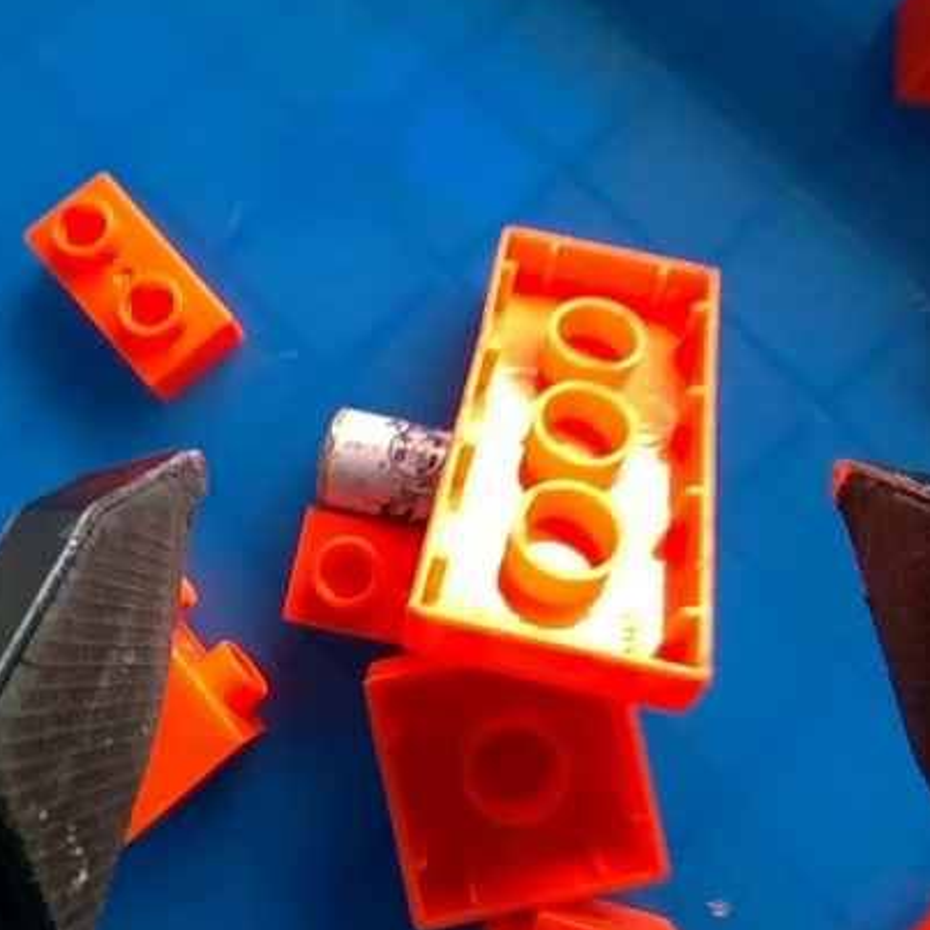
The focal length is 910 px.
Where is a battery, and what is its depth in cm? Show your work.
Location: (377, 462)
Edges: (368, 513), (392, 419)
Apparent size = sqrt((392 - 368)^2 + (513 - 419)^2) = 97 px
Real size ≈ 1.4 cm
Distance = focal length * real size / apparent size = 910 * 1.4 / 97 = 13.1 cm
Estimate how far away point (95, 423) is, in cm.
14.0
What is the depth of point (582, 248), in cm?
13.3
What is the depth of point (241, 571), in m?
0.133
